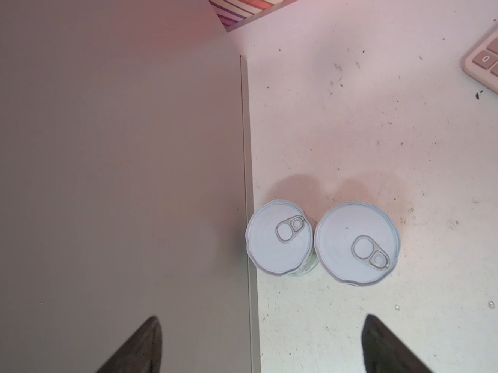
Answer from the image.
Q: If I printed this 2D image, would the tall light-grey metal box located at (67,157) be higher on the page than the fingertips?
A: Yes.
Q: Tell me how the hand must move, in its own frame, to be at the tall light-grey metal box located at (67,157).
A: Shift 98 millimetres left, 40 millimetres up and 65 millimetres forward.
